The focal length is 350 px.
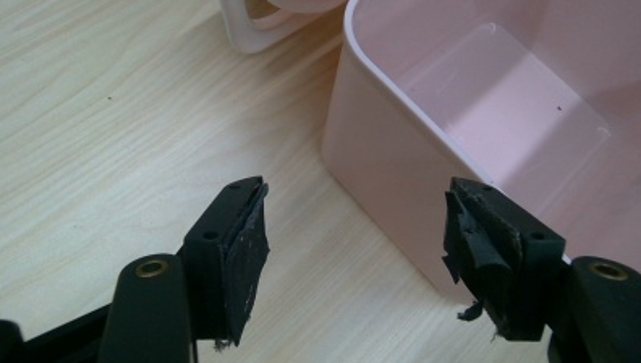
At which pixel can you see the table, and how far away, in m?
(106, 114), 0.241 m

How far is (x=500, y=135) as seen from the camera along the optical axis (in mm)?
269

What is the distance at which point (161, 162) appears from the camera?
0.234 meters

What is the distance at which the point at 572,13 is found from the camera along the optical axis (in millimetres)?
255

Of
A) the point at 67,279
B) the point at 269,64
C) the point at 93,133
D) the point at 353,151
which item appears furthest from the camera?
the point at 269,64

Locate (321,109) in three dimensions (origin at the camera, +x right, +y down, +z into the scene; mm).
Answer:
(1, -53, 259)

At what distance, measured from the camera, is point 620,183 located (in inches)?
10.48

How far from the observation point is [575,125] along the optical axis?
0.278m

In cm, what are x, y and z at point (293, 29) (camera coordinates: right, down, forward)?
(-2.0, -11.6, 27.1)

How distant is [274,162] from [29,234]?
15.3cm

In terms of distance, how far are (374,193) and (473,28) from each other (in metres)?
0.194

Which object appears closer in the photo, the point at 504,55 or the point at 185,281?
the point at 185,281

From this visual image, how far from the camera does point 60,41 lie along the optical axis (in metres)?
0.254

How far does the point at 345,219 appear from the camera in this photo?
0.236 metres

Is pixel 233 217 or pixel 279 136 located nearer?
pixel 233 217

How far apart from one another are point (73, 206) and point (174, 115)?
0.277 ft

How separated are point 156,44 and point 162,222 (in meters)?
0.135

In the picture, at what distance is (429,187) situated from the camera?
0.479 feet
